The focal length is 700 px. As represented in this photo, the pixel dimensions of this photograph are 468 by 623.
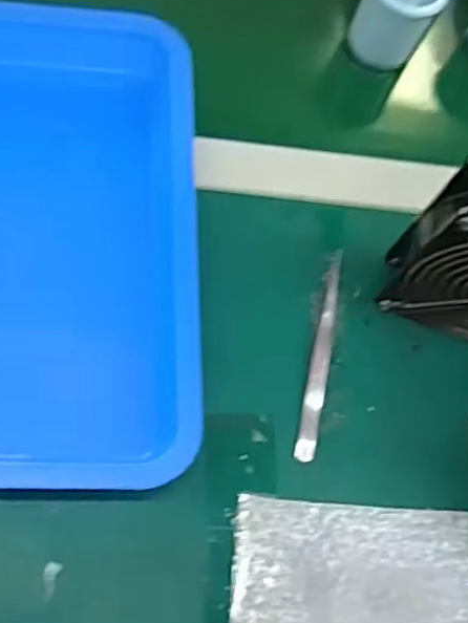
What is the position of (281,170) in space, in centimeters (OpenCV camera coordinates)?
(3.4, -10.4, 54.6)

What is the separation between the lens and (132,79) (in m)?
0.494

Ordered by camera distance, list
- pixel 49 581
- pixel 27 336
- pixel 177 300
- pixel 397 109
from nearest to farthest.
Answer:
pixel 49 581, pixel 177 300, pixel 27 336, pixel 397 109

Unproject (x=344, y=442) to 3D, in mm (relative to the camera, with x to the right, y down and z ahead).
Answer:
(69, 83, 448)

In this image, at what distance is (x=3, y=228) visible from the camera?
1.549 ft

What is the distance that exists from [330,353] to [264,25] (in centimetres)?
51.4

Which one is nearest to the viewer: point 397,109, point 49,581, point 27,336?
point 49,581

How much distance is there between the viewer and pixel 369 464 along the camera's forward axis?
449mm

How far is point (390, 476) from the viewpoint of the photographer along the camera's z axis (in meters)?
0.450

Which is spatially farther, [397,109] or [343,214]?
[397,109]

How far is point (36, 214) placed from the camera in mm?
481

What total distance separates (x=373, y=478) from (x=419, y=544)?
47 mm

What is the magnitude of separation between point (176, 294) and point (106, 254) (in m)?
0.085

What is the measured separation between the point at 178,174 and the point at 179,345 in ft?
0.385

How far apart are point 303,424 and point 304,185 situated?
183mm

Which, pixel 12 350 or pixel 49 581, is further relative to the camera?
pixel 12 350

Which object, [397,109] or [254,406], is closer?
[254,406]

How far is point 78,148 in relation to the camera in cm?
48.7

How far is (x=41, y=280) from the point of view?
48.0 cm

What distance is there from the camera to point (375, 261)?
1.634ft

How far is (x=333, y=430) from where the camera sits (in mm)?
446

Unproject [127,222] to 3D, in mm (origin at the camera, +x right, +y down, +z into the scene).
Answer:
(-75, -61, 494)

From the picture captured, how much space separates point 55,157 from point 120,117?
0.052 m
